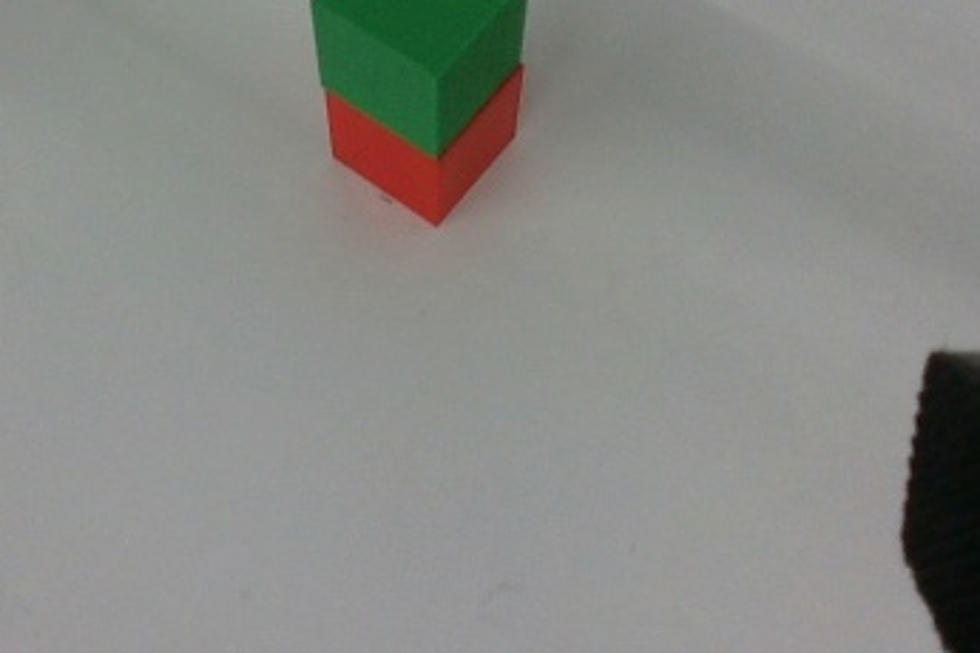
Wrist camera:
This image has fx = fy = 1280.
Q: Does the ray from the fingers go within 10 millimetres of the green cube? Answer yes or no.
A: No.
Q: In the approach direction, what's the distance between the fingertips and the green cube? [mm] Just the number.
A: 291
